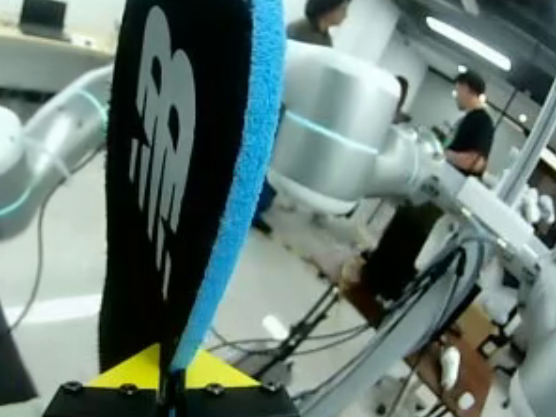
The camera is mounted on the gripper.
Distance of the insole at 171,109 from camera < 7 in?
Yes

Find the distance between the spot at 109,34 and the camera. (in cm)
282.7 cm

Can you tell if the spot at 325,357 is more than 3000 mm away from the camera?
No

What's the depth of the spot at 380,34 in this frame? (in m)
4.920 m

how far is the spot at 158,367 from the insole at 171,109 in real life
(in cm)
6.7 cm

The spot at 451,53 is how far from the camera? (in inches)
202.3 in

